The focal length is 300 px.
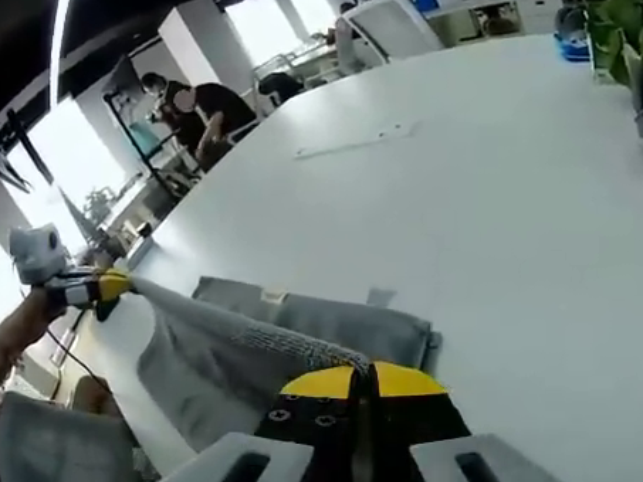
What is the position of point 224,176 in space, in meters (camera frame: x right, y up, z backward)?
(-0.272, 0.177, -0.797)

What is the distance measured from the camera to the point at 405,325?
0.22 metres

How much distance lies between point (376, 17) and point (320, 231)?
107.5cm

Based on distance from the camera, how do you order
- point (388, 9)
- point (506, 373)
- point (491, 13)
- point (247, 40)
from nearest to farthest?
point (506, 373)
point (388, 9)
point (491, 13)
point (247, 40)

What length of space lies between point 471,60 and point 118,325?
3.375 ft

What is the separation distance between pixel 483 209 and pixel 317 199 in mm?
240

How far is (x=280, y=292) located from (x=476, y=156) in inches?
11.10

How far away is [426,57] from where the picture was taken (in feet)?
2.52

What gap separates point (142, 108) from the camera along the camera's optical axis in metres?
1.61

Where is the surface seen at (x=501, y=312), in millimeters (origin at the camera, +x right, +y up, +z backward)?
(129, -54, -185)

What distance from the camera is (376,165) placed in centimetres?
42.0

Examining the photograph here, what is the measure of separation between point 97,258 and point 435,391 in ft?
3.40

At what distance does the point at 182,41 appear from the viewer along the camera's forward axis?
347.6 centimetres

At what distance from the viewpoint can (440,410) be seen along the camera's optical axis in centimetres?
7.2

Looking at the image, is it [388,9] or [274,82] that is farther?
[274,82]

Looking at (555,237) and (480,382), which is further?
(555,237)

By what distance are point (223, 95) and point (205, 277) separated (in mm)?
2131

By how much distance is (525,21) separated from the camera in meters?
1.45

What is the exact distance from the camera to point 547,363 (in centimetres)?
14.1

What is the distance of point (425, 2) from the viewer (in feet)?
7.40

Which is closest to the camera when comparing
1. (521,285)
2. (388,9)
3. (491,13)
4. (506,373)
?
(506,373)

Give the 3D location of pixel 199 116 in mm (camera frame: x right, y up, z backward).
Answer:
(-1088, 1059, -2305)

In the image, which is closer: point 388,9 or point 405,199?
point 405,199
